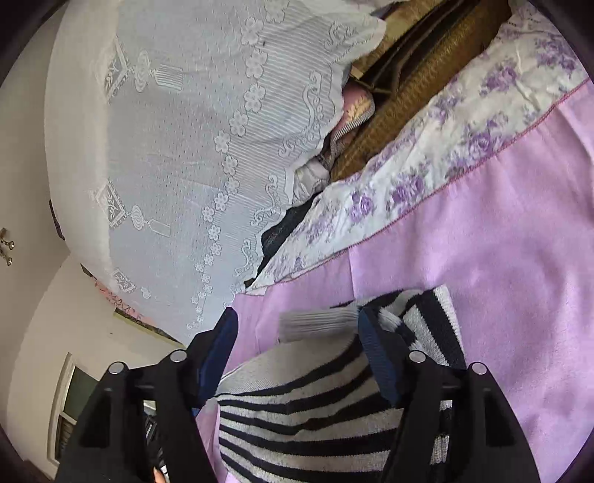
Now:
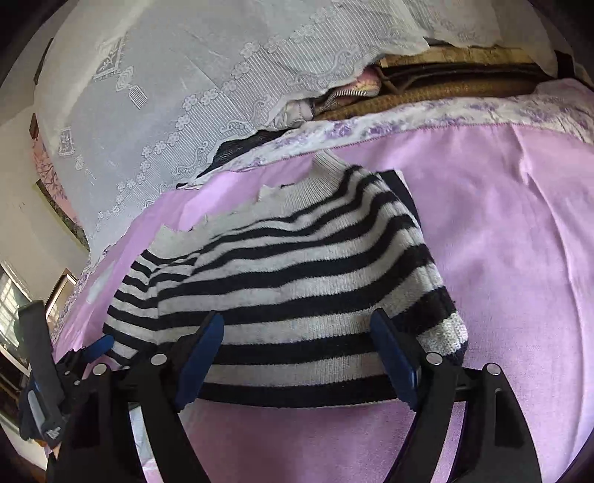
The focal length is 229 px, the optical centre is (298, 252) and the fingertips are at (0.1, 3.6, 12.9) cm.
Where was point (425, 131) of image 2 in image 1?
[458, 184]
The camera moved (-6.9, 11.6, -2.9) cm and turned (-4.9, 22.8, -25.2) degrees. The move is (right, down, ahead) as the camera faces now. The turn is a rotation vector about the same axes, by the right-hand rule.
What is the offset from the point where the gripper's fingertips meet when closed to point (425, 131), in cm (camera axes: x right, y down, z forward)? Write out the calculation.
In image 1: (458, 184)
Lens distortion: too large to triangulate
Estimated depth ≈ 20.3 cm
Right of the camera ≈ 14.4 cm
Down from the camera ≈ -13.8 cm
Offset = (right, down, depth) − fingertips = (14.4, -13.8, 20.3) − (0.1, 3.6, 12.9) = (14.3, -17.4, 7.4) cm
Between the fingers? no
